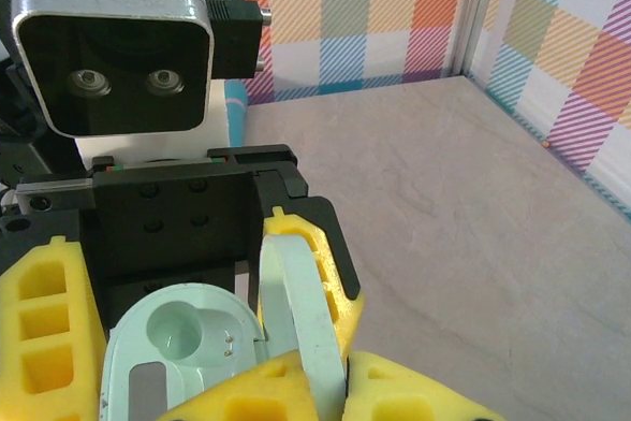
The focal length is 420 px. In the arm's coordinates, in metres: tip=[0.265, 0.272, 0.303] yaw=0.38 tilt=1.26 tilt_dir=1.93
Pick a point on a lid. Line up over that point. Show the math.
Lid: at (295, 302)
Spot straight below the gripper: (329, 376)
Gap right in the image ≈ -0.008 m
Gap up in the image ≈ 0.006 m
Image right, in the arm's axes = (cos(yaw), sin(yaw)) = (cos(0.38), sin(0.38)) = (0.929, 0.371)
Image up, in the arm's axes = (-sin(yaw), cos(yaw)) = (-0.371, 0.929)
Move = gap right × image right + gap up × image up = -0.008 × (0.929, 0.371) + 0.006 × (-0.371, 0.929) = (-0.010, 0.003) m
Goal = tip + move = (0.265, 0.272) + (-0.010, 0.003) = (0.255, 0.275) m
Length of the move = √((-0.010)² + 0.003²) = 0.010 m
Lined up before the move (within 0.02 m)? 0.010 < 0.02, so yes
